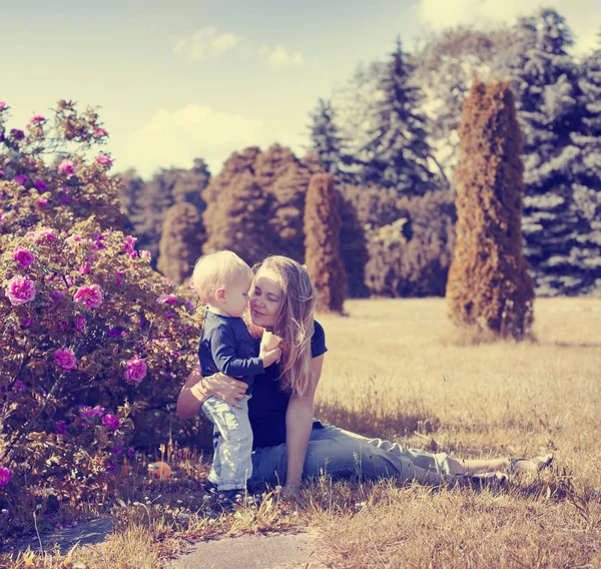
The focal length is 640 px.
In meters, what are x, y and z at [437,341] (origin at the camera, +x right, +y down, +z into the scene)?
(2.33, 0.97, 10.91)

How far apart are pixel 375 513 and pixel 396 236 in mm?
27124

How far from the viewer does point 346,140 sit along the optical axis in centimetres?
3941

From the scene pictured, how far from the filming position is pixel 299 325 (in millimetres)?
3695

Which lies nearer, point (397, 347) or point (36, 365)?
point (36, 365)

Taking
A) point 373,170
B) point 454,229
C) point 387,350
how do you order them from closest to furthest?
1. point 387,350
2. point 454,229
3. point 373,170

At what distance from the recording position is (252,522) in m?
3.30

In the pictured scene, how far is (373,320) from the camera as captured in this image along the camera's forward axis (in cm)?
1652

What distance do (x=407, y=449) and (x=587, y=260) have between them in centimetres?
2613

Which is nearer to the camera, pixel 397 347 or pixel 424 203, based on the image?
pixel 397 347

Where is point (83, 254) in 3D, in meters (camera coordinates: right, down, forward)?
(-1.30, -0.18, 3.83)

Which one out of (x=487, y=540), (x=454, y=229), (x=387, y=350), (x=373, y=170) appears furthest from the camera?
(x=373, y=170)

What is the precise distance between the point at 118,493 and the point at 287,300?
1556mm

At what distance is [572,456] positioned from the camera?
14.0 feet

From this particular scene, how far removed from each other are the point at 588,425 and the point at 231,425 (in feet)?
10.6

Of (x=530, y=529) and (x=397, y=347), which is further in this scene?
(x=397, y=347)

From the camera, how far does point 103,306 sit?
3916 mm

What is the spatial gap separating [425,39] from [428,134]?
570 centimetres

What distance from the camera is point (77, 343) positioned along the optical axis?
391 centimetres

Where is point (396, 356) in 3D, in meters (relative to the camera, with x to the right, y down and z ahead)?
(1.42, 1.06, 9.48)

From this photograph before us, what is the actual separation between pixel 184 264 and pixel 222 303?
27.2m

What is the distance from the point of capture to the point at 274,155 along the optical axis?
32.0 m

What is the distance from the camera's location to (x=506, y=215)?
11172 mm
